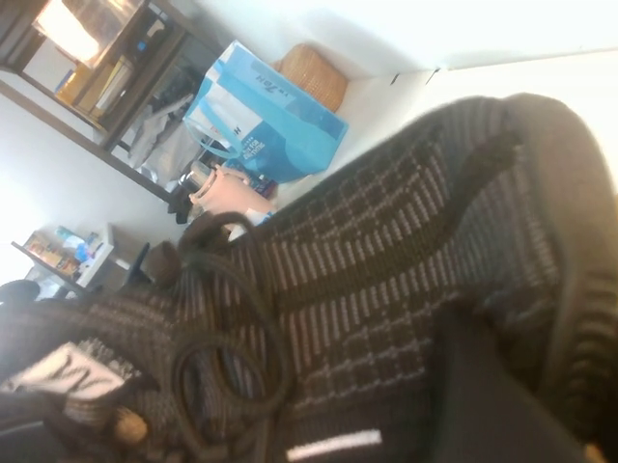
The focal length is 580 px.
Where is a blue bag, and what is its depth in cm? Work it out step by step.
Pixel: (271, 125)
Edge pixels: (203, 81), (322, 169)
Span in pixels = sqrt((322 - 203)**2 + (169 - 81)**2) = 148 px
Actual span ~ 28.4 cm
Distance = focal length * actual span / span in pixels = 580 * 28.4 / 148 = 111.3 cm
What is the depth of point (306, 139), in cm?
112.9
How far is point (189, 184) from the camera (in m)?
1.14
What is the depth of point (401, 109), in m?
1.07
